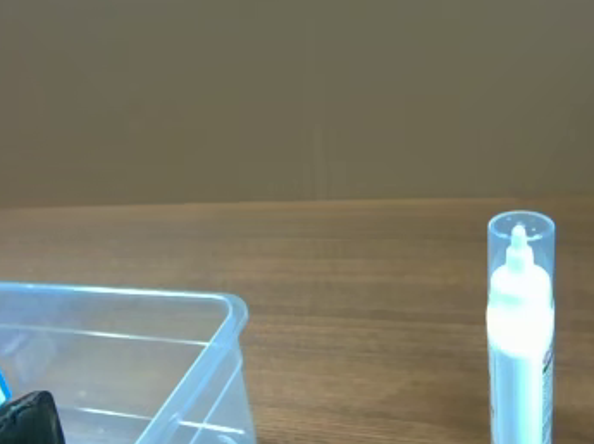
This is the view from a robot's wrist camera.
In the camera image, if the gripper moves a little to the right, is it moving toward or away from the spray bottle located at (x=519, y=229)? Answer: toward
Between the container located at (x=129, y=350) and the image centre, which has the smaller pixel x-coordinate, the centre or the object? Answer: the object
